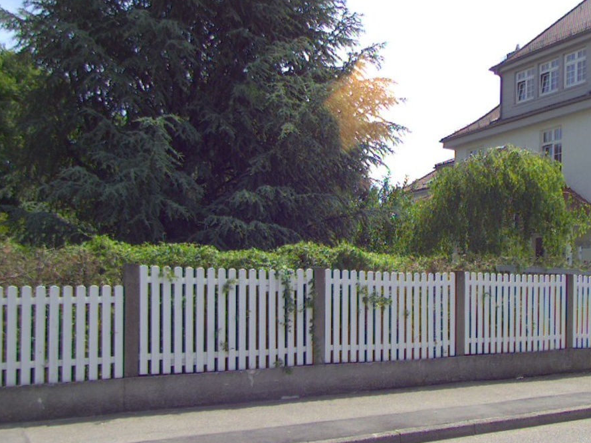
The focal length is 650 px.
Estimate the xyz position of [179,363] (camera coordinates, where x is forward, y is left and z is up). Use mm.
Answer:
(7914, 1412, -1664)

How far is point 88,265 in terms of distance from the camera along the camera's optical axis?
7672 millimetres

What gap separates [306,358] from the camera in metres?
8.47

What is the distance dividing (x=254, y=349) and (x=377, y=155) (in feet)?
26.5

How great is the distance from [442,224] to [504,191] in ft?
4.54

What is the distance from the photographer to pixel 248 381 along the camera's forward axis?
26.2 feet

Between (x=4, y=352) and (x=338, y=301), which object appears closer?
(x=4, y=352)

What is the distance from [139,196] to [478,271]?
5.98 metres

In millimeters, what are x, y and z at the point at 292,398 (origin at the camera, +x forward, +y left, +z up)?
(8002, 42, -2107)

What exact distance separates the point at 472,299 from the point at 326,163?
168 inches

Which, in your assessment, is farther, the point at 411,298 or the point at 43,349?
the point at 411,298

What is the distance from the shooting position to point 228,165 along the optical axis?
53.5ft

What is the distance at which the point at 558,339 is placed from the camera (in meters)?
10.8

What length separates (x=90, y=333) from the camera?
727cm

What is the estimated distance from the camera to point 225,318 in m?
8.02

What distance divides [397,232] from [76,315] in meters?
10.2

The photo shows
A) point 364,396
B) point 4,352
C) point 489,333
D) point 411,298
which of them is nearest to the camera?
point 4,352

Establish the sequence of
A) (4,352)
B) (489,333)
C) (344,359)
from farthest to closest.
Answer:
(489,333), (344,359), (4,352)

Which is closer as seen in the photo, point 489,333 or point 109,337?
point 109,337

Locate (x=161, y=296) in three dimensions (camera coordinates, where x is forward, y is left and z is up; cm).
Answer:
(767, 155, -85)

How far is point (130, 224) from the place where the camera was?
12.4 meters

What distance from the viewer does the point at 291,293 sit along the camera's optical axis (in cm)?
859

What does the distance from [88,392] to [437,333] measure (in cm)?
511
